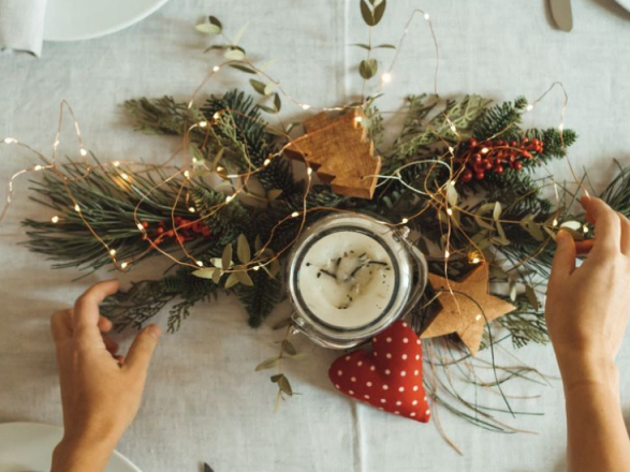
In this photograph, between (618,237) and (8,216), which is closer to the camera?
(618,237)

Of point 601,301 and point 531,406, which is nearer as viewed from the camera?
point 601,301

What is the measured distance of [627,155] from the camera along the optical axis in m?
0.81

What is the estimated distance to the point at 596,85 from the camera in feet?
2.66

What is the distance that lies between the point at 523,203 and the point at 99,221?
1.70ft

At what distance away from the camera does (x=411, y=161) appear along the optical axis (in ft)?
2.56

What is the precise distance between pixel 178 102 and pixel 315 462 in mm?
498

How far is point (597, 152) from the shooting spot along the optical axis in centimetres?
81

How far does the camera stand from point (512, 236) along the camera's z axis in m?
0.78

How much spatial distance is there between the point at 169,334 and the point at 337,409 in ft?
0.78

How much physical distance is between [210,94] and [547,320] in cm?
49

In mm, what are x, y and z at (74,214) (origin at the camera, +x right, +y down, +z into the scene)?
(-292, -27, 803)

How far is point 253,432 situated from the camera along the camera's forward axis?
33.1 inches

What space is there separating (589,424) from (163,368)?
1.71 feet

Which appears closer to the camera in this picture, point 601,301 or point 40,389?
point 601,301

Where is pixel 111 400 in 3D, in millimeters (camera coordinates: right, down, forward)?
(-237, 192, 765)

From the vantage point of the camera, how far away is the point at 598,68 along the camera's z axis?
812 mm

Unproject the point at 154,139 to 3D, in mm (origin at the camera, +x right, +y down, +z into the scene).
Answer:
(-206, -124, 841)

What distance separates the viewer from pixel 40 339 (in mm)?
855

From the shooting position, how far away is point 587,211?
717mm

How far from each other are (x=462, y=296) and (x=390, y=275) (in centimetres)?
12
